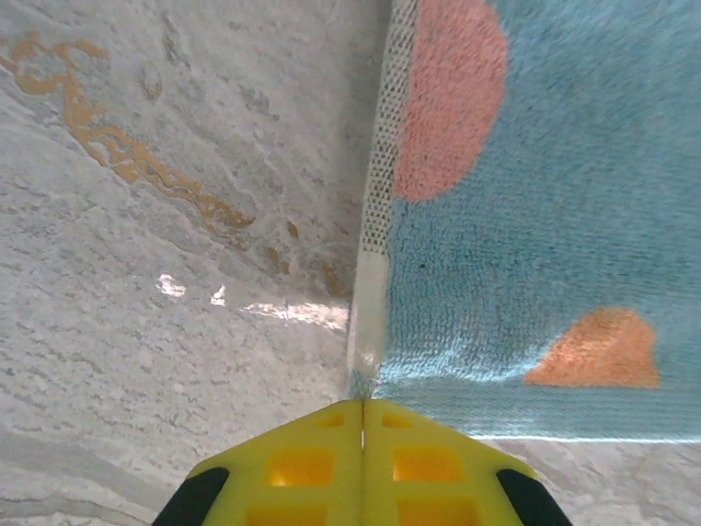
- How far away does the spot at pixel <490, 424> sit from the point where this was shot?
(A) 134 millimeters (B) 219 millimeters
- A
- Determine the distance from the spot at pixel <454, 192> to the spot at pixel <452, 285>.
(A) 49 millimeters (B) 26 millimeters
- B
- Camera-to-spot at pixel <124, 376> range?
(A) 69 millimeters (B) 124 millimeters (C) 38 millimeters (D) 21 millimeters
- B
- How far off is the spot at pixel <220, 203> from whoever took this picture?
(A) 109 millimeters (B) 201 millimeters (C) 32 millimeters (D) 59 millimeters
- A
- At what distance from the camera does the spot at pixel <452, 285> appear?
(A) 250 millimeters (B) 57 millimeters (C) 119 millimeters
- C
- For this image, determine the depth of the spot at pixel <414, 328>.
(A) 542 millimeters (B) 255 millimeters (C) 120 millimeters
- C
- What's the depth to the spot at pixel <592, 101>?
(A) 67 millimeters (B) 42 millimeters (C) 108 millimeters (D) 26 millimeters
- C
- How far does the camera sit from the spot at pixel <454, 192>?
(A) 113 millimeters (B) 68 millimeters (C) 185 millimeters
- A
